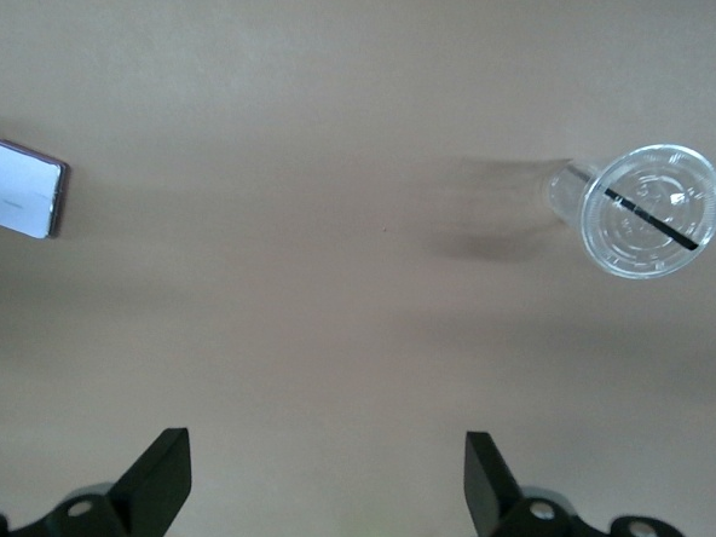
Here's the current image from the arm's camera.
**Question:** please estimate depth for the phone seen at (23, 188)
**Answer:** 48.6 centimeters

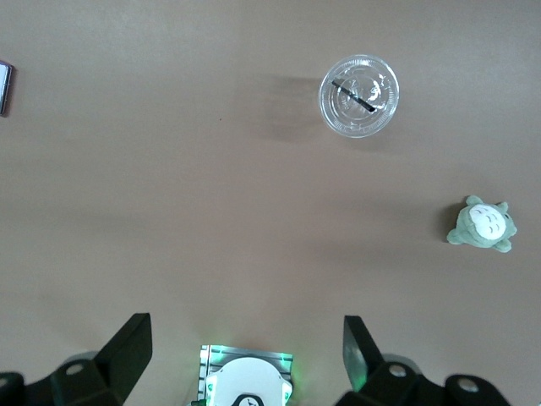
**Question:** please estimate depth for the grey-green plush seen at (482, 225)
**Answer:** 53.5 centimeters

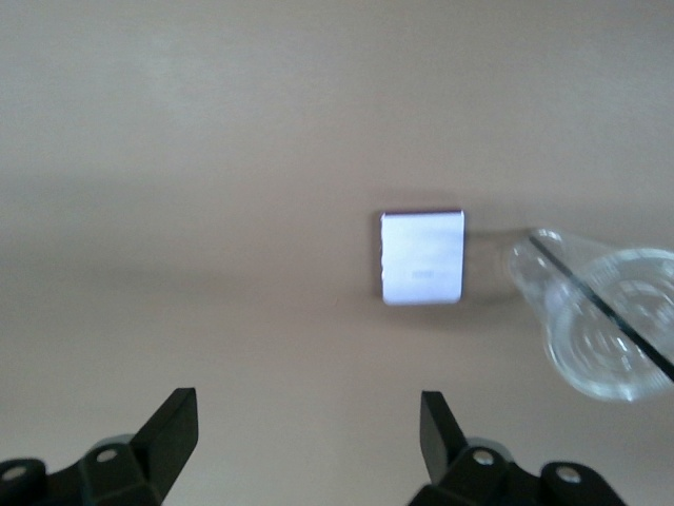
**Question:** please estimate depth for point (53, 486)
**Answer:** 10.3 centimeters

